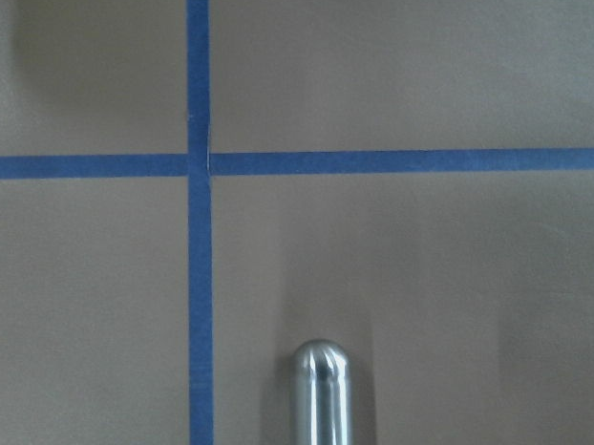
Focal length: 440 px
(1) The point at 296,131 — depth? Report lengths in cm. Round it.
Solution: 20cm
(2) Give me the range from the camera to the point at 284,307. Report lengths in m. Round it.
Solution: 0.19m
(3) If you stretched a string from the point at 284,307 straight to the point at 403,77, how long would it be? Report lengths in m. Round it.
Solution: 0.11m
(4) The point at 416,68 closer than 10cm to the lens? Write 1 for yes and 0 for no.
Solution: 0
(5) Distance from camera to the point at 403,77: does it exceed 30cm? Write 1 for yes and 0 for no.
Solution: 0
